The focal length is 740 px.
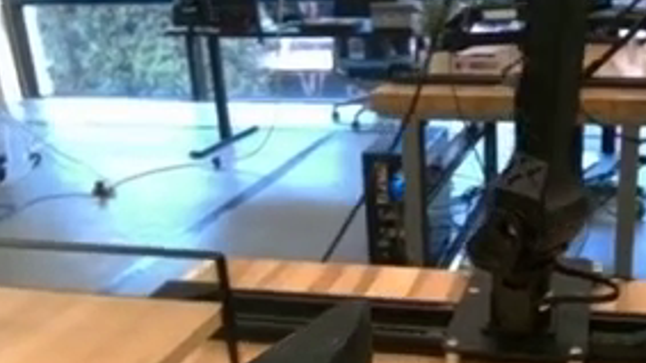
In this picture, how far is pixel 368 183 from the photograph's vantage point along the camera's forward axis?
2.724m

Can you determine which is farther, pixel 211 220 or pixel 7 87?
pixel 7 87

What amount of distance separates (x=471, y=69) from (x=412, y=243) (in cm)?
50.8

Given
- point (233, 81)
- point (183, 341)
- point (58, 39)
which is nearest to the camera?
point (183, 341)

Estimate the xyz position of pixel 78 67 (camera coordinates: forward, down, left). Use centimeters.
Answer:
(521.0, -73.7, 154.8)

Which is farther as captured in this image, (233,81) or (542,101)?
(233,81)

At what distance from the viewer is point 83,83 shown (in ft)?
17.136

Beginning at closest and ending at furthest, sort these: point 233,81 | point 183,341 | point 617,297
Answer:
1. point 183,341
2. point 617,297
3. point 233,81

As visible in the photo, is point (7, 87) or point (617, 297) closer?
point (617, 297)

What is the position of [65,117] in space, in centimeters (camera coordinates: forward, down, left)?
(541.5, -42.5, 169.8)

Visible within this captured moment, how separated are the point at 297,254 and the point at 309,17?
1829 millimetres

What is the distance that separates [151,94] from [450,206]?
3.020 m

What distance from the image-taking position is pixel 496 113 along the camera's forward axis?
70.80 inches

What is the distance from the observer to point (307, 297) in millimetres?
771

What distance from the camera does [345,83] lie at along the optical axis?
175.77 inches

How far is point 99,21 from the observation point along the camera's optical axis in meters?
5.069

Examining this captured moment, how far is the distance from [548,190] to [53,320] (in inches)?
14.28

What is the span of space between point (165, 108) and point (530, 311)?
4591 mm

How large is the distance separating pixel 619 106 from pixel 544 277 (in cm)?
124.4

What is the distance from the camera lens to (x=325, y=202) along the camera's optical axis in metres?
3.518

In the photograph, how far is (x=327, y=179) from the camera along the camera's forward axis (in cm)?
387.3

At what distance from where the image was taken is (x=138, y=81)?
5.069 meters

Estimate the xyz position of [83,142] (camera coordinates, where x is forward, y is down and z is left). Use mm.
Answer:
(4869, -231, 1424)
